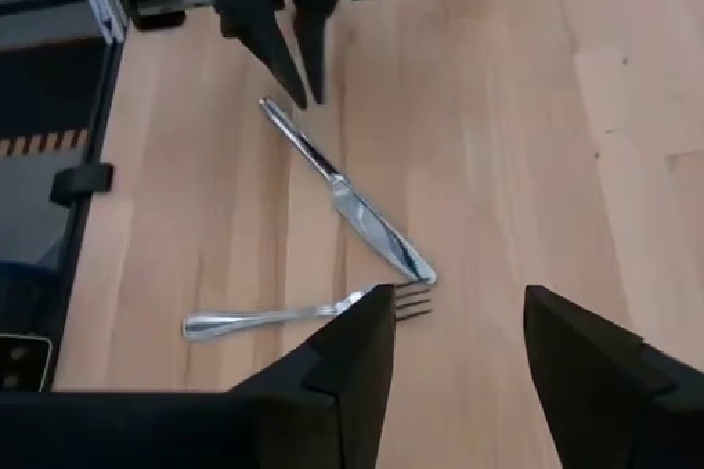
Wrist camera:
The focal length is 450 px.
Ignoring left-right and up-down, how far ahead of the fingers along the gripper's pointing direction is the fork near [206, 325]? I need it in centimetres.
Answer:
18.3
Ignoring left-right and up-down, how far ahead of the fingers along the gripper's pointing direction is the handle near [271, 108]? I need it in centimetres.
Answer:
30.1
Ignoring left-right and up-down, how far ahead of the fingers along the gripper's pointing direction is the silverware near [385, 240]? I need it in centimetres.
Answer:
20.6
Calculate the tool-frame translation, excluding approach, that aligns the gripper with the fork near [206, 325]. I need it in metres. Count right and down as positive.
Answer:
(-0.168, 0.131)
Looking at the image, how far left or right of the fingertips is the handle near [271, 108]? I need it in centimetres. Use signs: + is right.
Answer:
-14.0
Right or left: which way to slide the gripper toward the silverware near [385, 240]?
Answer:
left
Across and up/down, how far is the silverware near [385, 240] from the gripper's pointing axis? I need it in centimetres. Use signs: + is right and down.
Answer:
(-3.6, 7.2)
